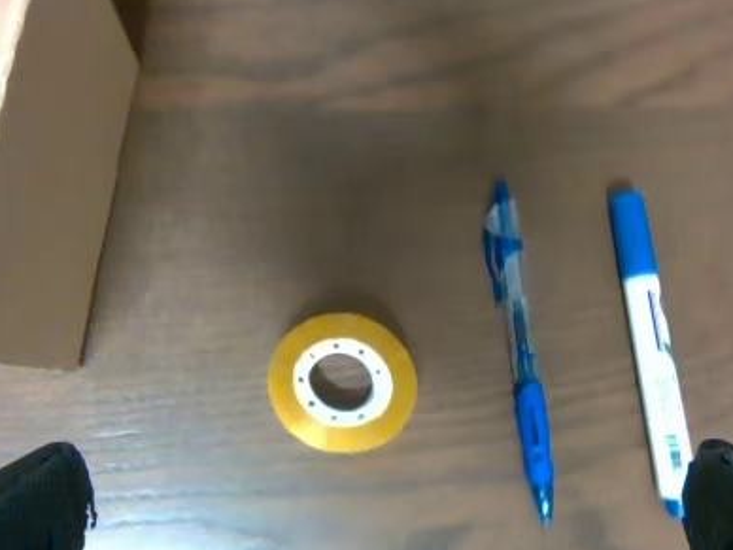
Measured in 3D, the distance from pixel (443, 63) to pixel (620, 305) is 14 centimetres.
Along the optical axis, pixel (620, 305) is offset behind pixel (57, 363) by 6 centimetres.
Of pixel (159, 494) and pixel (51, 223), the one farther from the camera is pixel (159, 494).
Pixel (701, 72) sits 30 centimetres from the camera.
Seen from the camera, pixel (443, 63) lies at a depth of 28 centimetres.
